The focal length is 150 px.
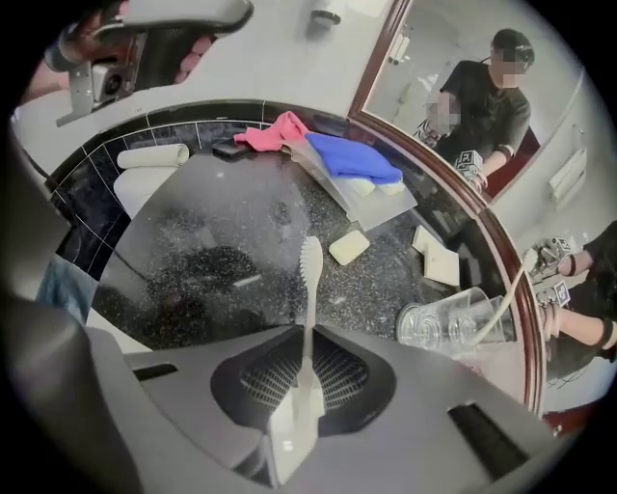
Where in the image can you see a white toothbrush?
[310,274]

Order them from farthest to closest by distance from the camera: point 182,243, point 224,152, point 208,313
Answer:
1. point 224,152
2. point 182,243
3. point 208,313

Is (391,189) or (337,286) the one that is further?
(391,189)

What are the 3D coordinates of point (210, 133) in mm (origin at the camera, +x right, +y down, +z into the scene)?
(-326, -384, 343)

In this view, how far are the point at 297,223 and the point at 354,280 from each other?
109mm

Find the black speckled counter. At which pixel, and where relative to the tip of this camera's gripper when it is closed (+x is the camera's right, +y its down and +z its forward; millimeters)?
(230, 232), offset (-96, -77, 67)

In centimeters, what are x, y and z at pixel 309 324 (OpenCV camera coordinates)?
(0.0, 5.6, 10.4)

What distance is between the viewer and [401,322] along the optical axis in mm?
154

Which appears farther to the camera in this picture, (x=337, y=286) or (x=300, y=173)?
(x=300, y=173)

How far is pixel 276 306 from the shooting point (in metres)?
0.142

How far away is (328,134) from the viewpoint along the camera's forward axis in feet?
1.160

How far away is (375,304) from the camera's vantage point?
16.6 centimetres

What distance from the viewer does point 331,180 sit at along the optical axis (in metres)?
0.194

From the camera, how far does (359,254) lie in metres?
0.183

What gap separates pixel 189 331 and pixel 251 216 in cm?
15.7

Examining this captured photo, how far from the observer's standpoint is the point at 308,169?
10.54 inches

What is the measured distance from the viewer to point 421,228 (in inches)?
9.99

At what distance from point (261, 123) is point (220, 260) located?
1.386 feet

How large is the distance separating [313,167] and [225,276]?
22.5cm
